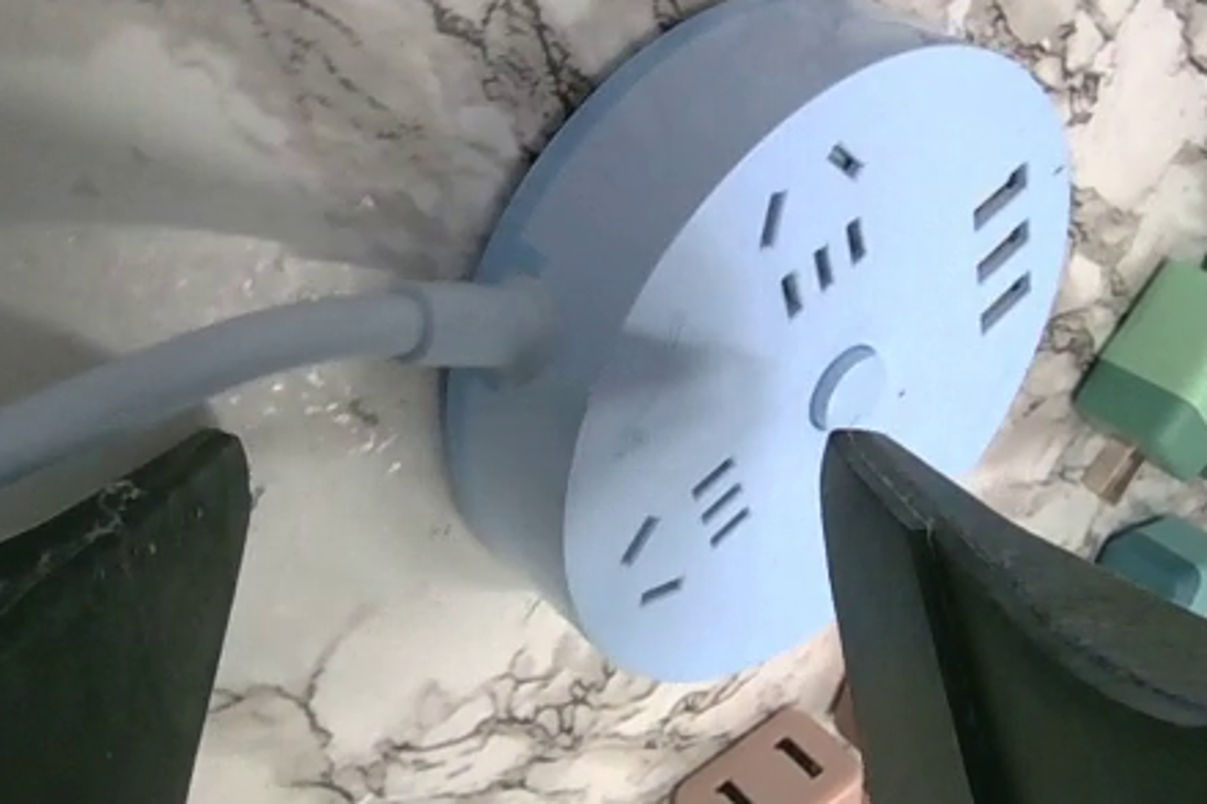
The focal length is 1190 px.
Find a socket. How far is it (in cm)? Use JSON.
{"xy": [785, 226], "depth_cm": 15.4}
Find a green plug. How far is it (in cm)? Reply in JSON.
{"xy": [1189, 349], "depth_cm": 29.1}
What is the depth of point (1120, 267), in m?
0.29
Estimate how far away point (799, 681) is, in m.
0.28
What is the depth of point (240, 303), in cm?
14.4
